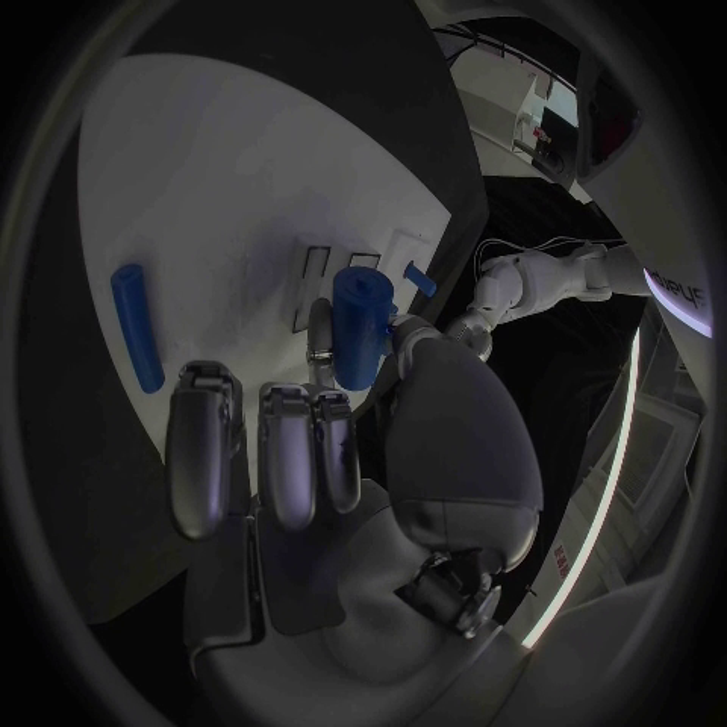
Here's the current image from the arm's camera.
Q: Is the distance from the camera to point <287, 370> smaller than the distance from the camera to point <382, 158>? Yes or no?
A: No.
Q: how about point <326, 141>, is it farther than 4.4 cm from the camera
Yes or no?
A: Yes.
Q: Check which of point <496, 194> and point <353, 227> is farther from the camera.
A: point <496, 194>
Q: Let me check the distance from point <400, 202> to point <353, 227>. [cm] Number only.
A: 6.4
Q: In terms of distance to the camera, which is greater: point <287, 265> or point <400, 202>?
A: point <400, 202>
